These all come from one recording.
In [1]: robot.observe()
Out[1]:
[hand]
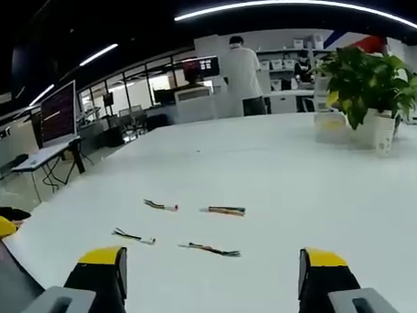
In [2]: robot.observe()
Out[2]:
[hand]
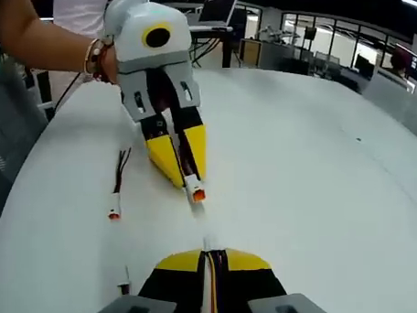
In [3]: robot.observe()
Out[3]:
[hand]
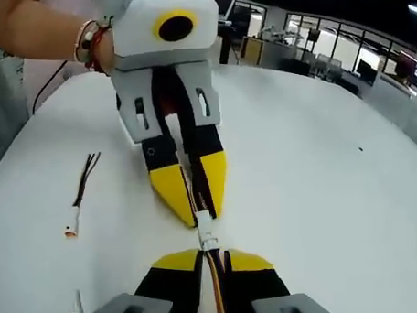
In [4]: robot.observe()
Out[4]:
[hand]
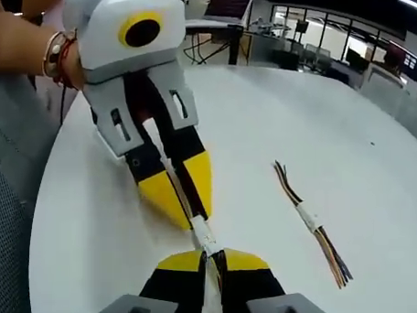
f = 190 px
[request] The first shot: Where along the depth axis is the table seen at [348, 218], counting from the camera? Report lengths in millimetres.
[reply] 243 mm
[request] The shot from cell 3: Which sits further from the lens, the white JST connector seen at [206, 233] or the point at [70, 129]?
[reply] the point at [70, 129]
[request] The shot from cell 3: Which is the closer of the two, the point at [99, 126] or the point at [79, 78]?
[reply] the point at [99, 126]
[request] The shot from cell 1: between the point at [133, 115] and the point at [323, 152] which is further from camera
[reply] the point at [133, 115]
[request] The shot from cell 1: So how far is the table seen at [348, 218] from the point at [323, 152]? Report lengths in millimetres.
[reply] 298 mm
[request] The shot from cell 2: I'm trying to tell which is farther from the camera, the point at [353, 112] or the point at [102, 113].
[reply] the point at [353, 112]
